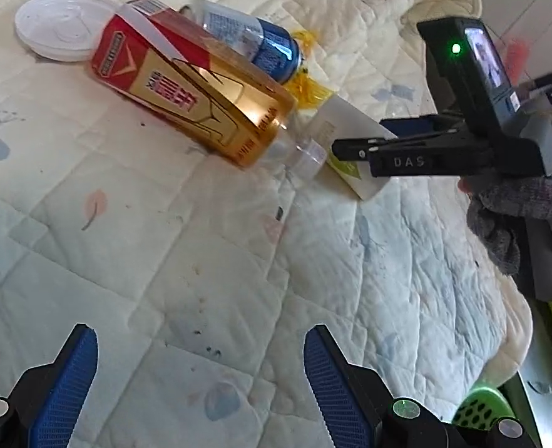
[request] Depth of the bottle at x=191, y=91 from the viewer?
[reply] 23.7 centimetres
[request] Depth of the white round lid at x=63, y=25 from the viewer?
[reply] 25.4 centimetres
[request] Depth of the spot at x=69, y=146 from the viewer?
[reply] 21.0 centimetres
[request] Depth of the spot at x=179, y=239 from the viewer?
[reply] 22.2 centimetres
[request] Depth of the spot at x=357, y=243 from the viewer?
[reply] 32.2 centimetres
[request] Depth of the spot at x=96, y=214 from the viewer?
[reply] 19.8 centimetres
